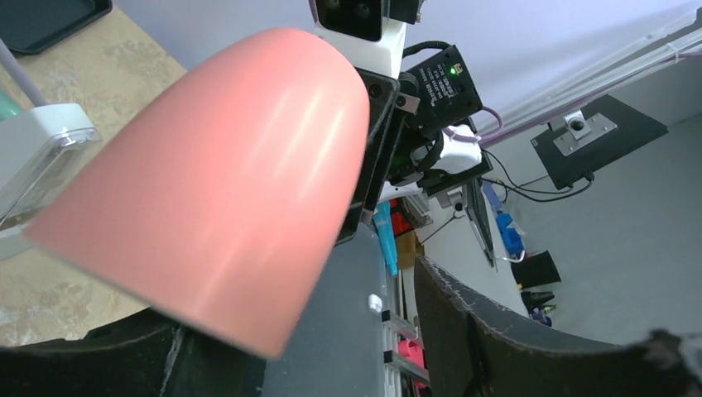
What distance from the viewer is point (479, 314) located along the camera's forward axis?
0.272 feet

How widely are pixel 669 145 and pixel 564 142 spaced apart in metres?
2.42

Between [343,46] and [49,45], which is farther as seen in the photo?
[49,45]

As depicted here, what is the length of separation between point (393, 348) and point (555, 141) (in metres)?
0.67

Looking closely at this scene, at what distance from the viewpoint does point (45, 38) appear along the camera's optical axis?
49.2cm

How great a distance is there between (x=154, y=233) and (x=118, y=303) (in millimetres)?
463

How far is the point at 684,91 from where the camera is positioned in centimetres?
230.8

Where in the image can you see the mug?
(223,190)

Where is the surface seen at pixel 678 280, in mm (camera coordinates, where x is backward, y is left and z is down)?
(-2141, -1959, 482)

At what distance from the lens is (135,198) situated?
3.23 inches

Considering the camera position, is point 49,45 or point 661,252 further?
point 661,252

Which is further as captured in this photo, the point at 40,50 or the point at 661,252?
the point at 661,252

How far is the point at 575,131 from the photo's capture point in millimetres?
805

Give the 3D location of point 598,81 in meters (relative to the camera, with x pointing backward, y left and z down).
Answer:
(-0.759, -0.521, -0.259)

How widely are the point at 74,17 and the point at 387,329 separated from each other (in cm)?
93.7

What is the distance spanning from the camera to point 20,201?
0.31 m

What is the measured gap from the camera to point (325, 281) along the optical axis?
2.753 feet

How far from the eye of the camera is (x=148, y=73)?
2.063 feet
